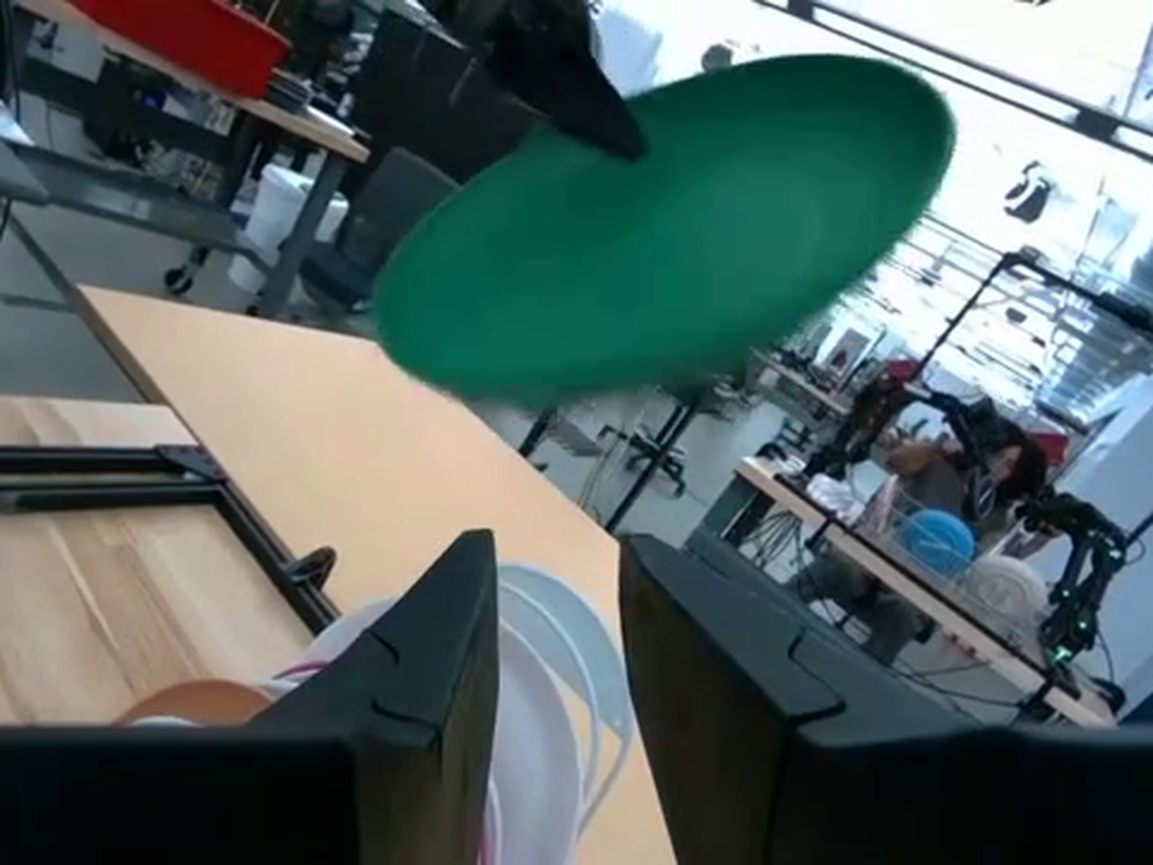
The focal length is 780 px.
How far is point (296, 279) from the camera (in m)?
3.324
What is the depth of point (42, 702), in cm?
53.2
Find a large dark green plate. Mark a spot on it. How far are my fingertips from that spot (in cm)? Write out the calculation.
Where the fingertips would meet: pixel (566, 569), depth ≈ 10.9 cm
Large dark green plate: pixel (601, 275), depth ≈ 34.1 cm
Ahead = object depth − fingertip depth = 34.1 − 10.9 = 23.2 cm
Right of the fingertips ≈ 3.8 cm
Down from the fingertips ≈ -9.0 cm
Total distance = √(ahead² + right² + down²) = √(23.2² + 3.8² + (-9.0)²) = 25.2 cm
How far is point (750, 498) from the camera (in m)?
2.683
